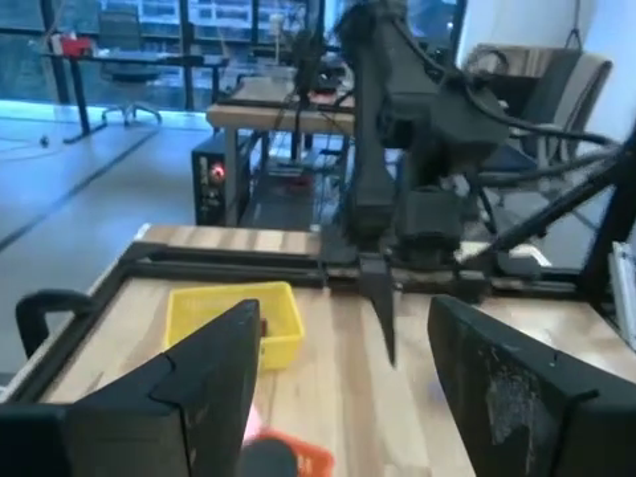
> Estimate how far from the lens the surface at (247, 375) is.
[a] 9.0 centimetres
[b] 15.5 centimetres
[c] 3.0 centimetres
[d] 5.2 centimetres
[a]
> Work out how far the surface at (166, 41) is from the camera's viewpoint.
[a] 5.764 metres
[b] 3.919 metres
[b]
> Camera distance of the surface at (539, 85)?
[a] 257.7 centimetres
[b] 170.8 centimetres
[a]
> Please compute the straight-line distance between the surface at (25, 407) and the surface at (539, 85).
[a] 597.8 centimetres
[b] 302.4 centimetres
[b]
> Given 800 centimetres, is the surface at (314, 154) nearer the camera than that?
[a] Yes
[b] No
[a]
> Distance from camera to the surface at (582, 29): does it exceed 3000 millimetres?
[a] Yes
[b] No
[a]
